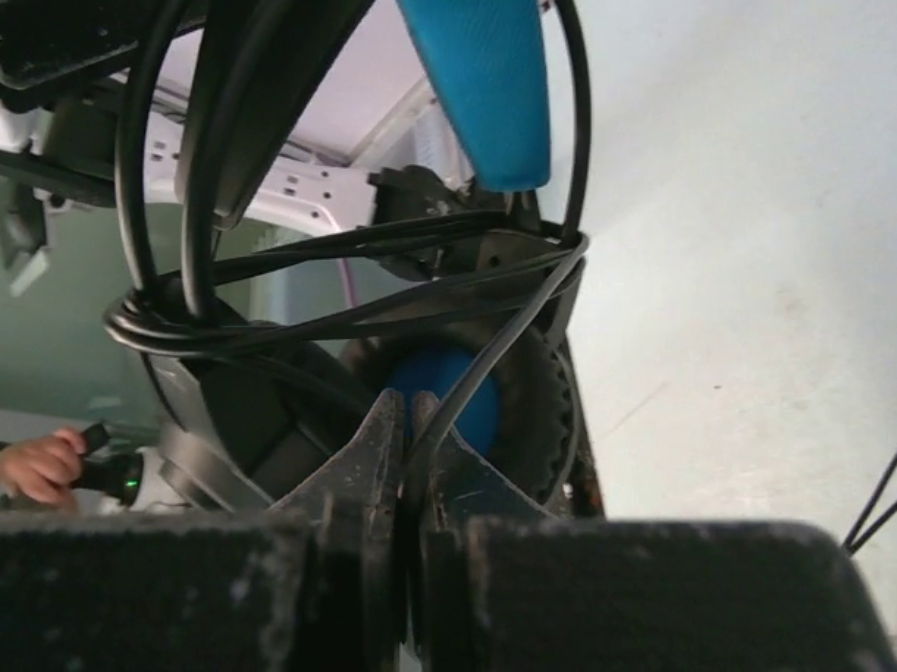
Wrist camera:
| fingertip-to-ear cup at (533, 443) distance | 80 millimetres |
| end effector to the blue padding at (469, 5) axial | 116 millimetres |
